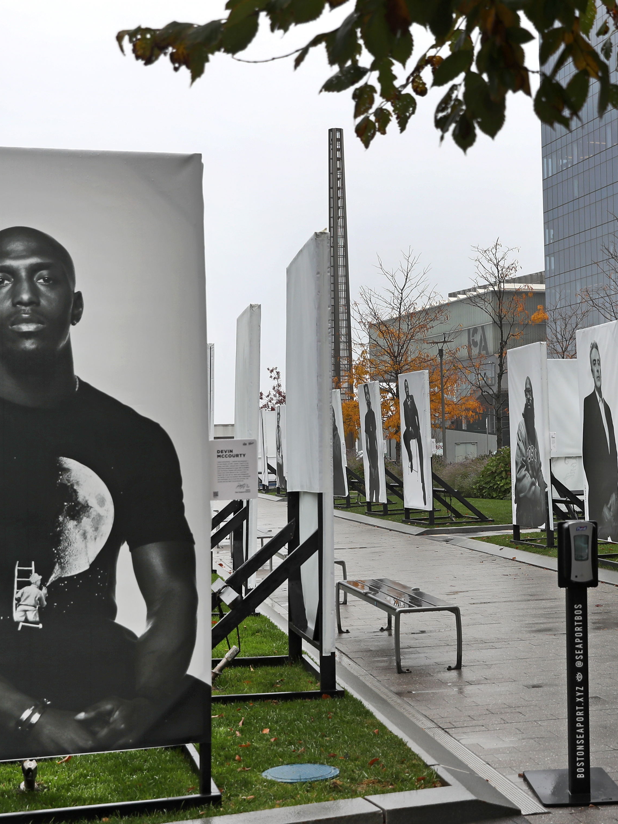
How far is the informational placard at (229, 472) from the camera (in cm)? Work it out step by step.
Edges: (233, 438), (233, 499)
Real size ≈ 33.0 cm
Size in the image = 499 − 438 = 61 px
Focal length ≈ 1070 px
Depth = focal length × real size ÷ size in the image = 1070 × 33.0 ÷ 61 = 578.9 cm
